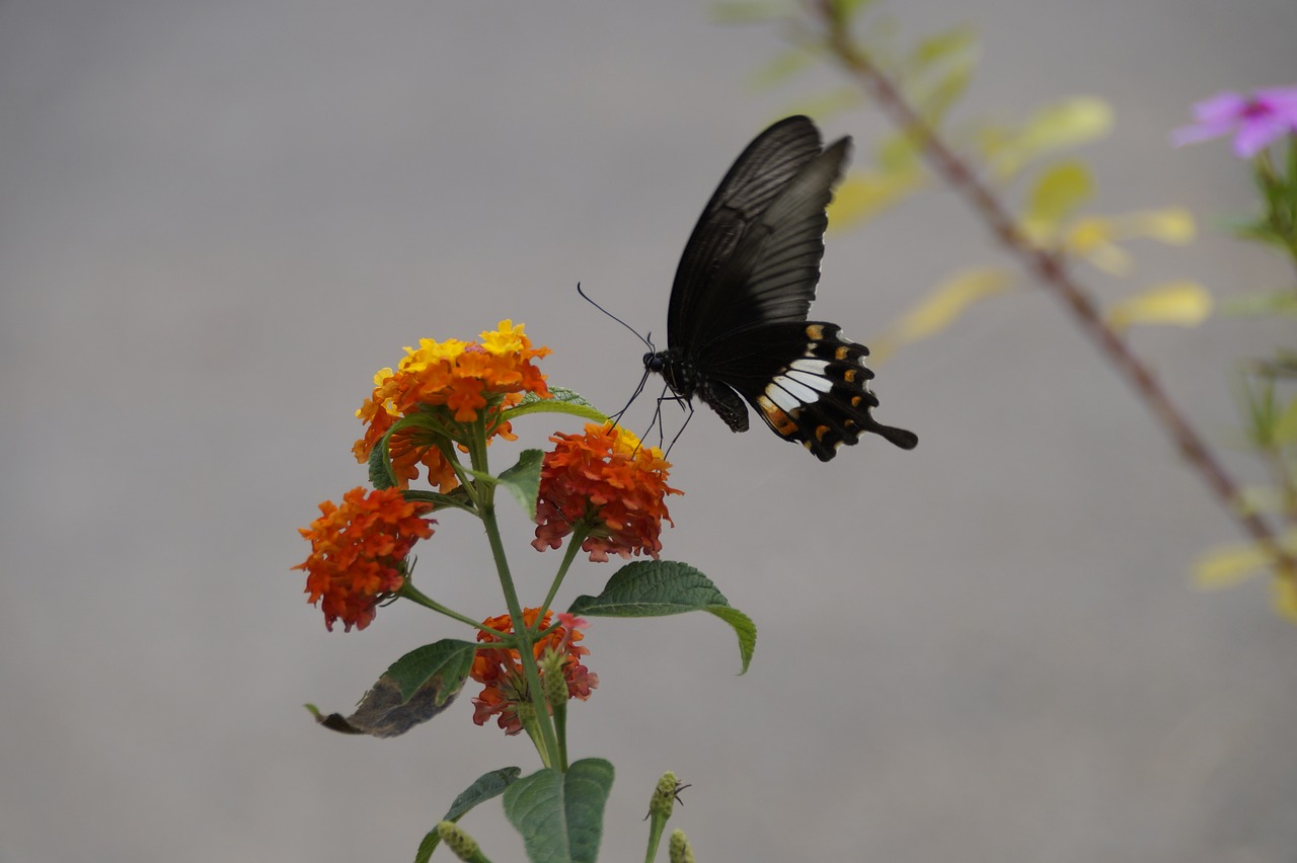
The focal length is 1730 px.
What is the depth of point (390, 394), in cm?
24.9
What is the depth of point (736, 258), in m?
0.31
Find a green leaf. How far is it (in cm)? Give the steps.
Position in the image: (667, 599)
Endpoints: (578, 597), (755, 625)
Span in pixels = sqrt((755 - 578)^2 + (625 - 597)^2) = 179 px
Real span: about 2.6 cm
Distance from the camera = focal length * real span / span in pixels = 1730 * 2.6 / 179 = 25.1 cm
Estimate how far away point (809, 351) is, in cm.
32.3
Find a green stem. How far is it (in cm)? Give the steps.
Position in the image: (513, 603)
Endpoints: (473, 426), (551, 766)
Span in pixels = sqrt((551 - 473)^2 + (766 - 426)^2) = 349 px
Real span: about 5.0 cm
Distance from the camera = focal length * real span / span in pixels = 1730 * 5.0 / 349 = 24.8 cm
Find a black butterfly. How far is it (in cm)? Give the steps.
Position in the image: (769, 301)
Endpoints: (756, 138), (785, 439)
Span in pixels = sqrt((785 - 756)^2 + (439 - 138)^2) = 302 px
Real span: about 5.5 cm
Distance from the camera = focal length * real span / span in pixels = 1730 * 5.5 / 302 = 31.5 cm
